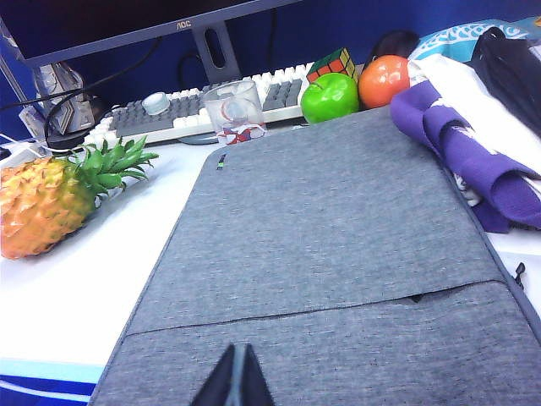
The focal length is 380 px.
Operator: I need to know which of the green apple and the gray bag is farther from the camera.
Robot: green apple
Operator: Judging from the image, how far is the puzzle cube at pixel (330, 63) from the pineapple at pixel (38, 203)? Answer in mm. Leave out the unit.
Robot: 432
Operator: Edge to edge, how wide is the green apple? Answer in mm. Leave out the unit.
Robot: 79
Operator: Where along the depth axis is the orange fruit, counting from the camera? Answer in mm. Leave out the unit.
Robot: 494
